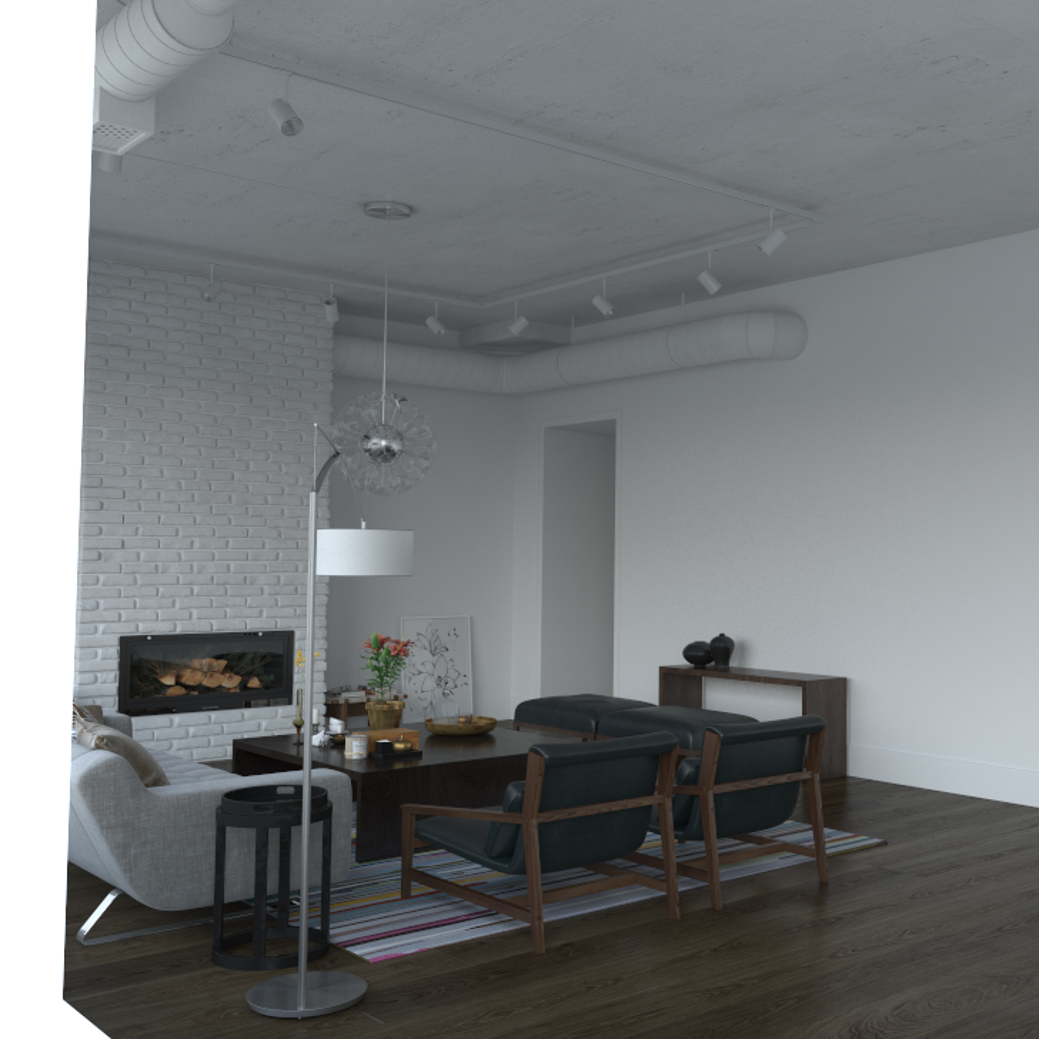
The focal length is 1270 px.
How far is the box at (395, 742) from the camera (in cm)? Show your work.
Opposite edges: (367, 743), (419, 739)
Physical span ≈ 25.3 cm
Span in the image = √((419 - 367)² + (743 - 739)²) = 52 px
Depth = focal length × physical span / span in the image = 1270 × 25.3 / 52 = 617.9 cm
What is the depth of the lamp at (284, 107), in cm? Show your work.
Opposite edges: (288, 74), (302, 130)
Physical span ≈ 21.3 cm
Span in the image = √((302 - 288)² + (130 - 74)²) = 58 px
Depth = focal length × physical span / span in the image = 1270 × 21.3 / 58 = 466.4 cm
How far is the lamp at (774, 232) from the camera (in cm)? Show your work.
Opposite edges: (774, 210), (762, 251)
Physical span ≈ 22.1 cm
Span in the image = √((774 - 762)² + (251 - 210)²) = 43 px
Depth = focal length × physical span / span in the image = 1270 × 22.1 / 43 = 652.7 cm
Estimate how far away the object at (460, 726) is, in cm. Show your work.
Opposite edges: (425, 729), (496, 723)
Physical span ≈ 38.3 cm
Span in the image = √((496 - 425)² + (729 - 723)²) = 71 px
Depth = focal length × physical span / span in the image = 1270 × 38.3 / 71 = 685.1 cm
